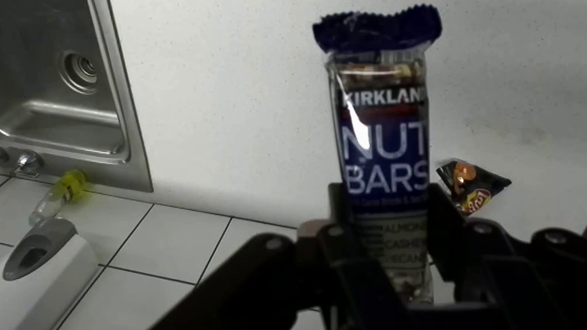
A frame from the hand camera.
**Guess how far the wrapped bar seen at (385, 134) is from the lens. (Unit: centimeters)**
I'd say 13.8 cm.

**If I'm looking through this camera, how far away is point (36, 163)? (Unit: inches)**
44.5 in.

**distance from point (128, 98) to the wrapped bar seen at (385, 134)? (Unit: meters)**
roughly 0.868 m

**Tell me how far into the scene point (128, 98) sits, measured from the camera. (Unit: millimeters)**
That's 910 mm.

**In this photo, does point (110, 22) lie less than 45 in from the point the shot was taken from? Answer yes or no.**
Yes

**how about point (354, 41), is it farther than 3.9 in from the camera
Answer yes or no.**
Yes

